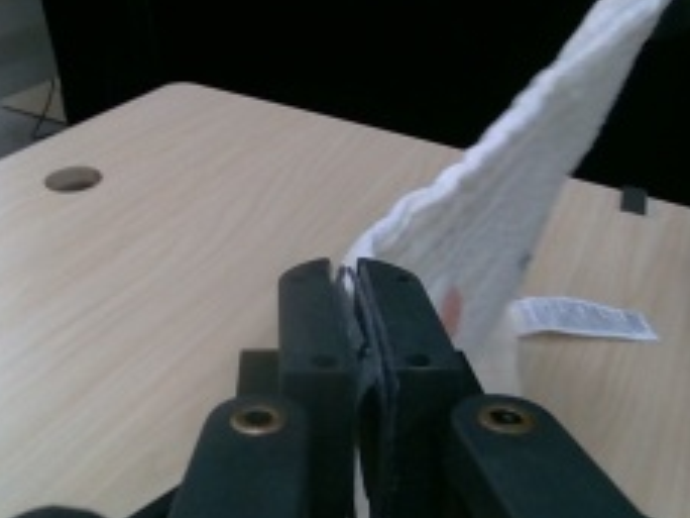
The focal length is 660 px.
Prompt: I'd like the distance from the camera to the surface at x=25, y=358. (in millimetres)
Response: 375 mm

Prompt: Quick one: depth of the surface at x=237, y=149, in millimetres?
Response: 626 mm

Prompt: How far into the scene is the surface at x=582, y=331, counting from the camera, in millimetres?
Response: 438 mm

Prompt: Can you measure the surface at x=25, y=358 to the surface at x=10, y=331, in millimetres?
Response: 30 mm

Prompt: Depth estimate for the surface at x=10, y=331, please. (in millimetres)
Response: 393 mm

Prompt: Say the depth of the surface at x=195, y=310. (in millimetres)
Response: 425 mm

Prompt: How far from the camera would you say the surface at x=322, y=386 is, in millimetres?
Response: 74 mm

Prompt: What's the z-distance of the surface at x=630, y=325 from the camera, in millimetres?
Response: 448 mm

